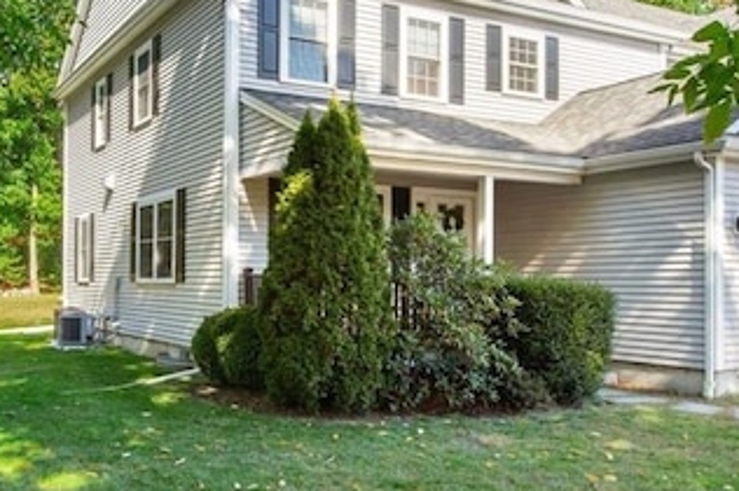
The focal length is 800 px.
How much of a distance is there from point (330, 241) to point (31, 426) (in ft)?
10.1

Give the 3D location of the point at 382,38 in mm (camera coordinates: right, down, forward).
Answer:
(133, -2879, 11447)

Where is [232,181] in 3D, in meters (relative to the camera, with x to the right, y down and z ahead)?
(-1.72, -0.80, 9.88)

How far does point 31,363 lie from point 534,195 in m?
7.45

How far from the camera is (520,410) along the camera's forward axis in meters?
8.06

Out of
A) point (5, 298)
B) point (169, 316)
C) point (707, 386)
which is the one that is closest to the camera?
point (707, 386)

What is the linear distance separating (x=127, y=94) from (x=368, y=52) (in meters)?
4.68

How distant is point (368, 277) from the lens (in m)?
7.42

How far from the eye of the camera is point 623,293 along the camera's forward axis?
35.2ft

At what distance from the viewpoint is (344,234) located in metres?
7.38

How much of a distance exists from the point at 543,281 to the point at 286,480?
436cm

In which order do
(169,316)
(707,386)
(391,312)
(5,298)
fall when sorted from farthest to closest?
1. (5,298)
2. (169,316)
3. (707,386)
4. (391,312)

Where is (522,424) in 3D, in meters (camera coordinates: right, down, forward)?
(1.30, 1.57, 7.31)

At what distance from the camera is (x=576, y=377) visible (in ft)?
27.9

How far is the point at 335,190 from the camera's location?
292 inches

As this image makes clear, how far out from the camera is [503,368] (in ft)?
26.1

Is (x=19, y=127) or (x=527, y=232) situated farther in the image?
(x=19, y=127)

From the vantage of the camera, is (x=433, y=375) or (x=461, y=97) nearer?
(x=433, y=375)

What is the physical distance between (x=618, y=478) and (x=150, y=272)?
331 inches

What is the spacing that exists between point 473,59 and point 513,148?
2365 millimetres

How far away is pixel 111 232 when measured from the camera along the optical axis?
1413 cm

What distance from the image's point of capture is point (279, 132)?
9333mm

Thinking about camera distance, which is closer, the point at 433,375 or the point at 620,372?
the point at 433,375
